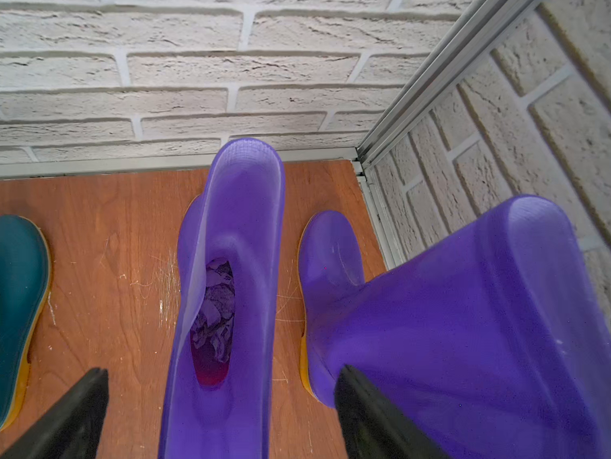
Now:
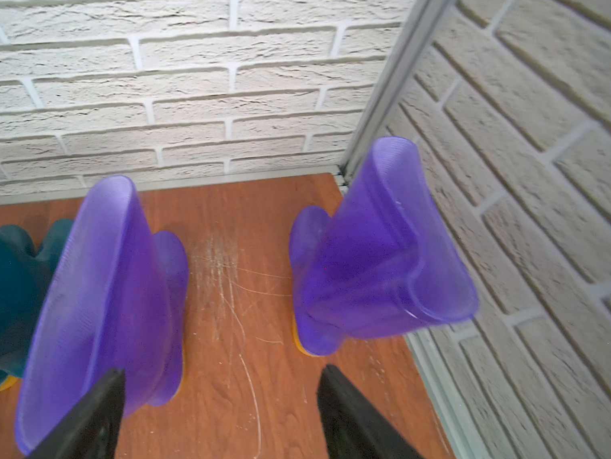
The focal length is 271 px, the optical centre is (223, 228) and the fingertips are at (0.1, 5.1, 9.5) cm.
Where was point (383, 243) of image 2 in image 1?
[506, 383]
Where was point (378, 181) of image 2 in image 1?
[512, 273]
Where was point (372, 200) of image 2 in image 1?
[492, 302]
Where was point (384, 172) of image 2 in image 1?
[519, 256]
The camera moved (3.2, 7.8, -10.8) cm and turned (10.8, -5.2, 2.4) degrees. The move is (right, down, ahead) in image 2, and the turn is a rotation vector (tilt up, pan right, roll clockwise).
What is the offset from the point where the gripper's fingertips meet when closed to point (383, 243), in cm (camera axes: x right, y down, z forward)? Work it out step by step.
Match in image 1: (506, 383)
Lens distortion: small
Corrected for the turn = (506, 383) rotated by (-10.8, 5.2, -2.4) degrees = (623, 469)
Parallax in x = 623 - 383 = 240 px
Pixels from centre = 623 - 223 = 400 px
Depth = (focal length · move right - pixels from centre · move ahead) / parallax = (271 · 3.2 - 400 · (-10.8)) / 240 = (867.2 - (-4320)) / 240 = 5187.2 / 240 = 21.6 cm
Right of the camera ≈ 12.9 cm
Down from the camera ≈ 1.1 cm
Offset = (right, down, depth) - fingertips = (12.9, 1.1, 21.6) - (0.1, 5.1, 9.5) = (12.8, -4.0, 12.1) cm
Between the fingers? no
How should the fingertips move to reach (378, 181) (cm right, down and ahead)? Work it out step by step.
Match in image 1: (512, 273)
Lens distortion: small
Corrected for the turn = (512, 273) rotated by (-10.8, 5.2, -2.4) degrees = (591, 321)
Parallax in x = 591 - 378 = 213 px
Pixels from centre = 591 - 223 = 368 px
Depth = (focal length · move right - pixels from centre · move ahead) / parallax = (271 · 3.2 - 368 · (-10.8)) / 213 = (867.2 - (-3974.4)) / 213 = 4841.6 / 213 = 22.7 cm
Right of the camera ≈ 13.0 cm
Down from the camera ≈ -3.7 cm
Offset = (right, down, depth) - fingertips = (13.0, -3.7, 22.7) - (0.1, 5.1, 9.5) = (12.9, -8.8, 13.2) cm
Between the fingers? no
